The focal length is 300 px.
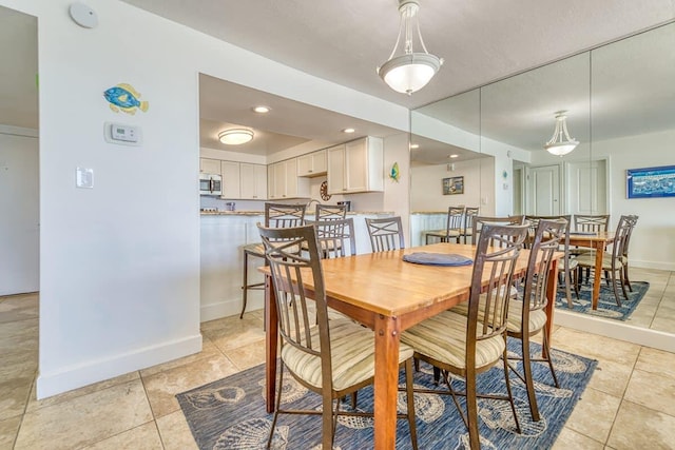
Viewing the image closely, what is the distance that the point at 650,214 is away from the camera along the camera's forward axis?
3061 mm

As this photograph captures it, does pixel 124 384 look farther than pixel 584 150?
No

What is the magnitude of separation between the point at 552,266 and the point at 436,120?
107 inches

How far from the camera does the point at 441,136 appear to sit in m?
4.08

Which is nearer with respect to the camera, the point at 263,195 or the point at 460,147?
the point at 460,147

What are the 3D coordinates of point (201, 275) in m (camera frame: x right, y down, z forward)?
(-1.23, 0.46, 2.74)

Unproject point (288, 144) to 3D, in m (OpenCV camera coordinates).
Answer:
(-0.89, -1.46, 5.51)

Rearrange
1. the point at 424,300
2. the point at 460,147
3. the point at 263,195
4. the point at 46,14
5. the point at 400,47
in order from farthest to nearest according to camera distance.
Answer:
the point at 263,195
the point at 460,147
the point at 400,47
the point at 46,14
the point at 424,300

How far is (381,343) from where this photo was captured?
954mm

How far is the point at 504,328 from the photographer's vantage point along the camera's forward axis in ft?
4.15

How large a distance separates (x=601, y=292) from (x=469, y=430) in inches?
124

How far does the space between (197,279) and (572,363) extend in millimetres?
2581

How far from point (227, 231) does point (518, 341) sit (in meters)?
2.63

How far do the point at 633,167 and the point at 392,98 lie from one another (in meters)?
2.52

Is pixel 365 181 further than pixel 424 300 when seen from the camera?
Yes

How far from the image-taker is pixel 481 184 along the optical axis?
4023 mm

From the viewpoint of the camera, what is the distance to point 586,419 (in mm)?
1418

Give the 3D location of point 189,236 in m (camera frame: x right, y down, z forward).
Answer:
(-1.04, 0.08, 2.13)

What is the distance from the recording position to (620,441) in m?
1.28

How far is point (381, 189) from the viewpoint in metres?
4.27

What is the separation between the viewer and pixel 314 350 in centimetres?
108

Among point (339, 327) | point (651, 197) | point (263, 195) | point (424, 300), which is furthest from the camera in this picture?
point (263, 195)

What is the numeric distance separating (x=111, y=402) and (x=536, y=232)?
2.25 m
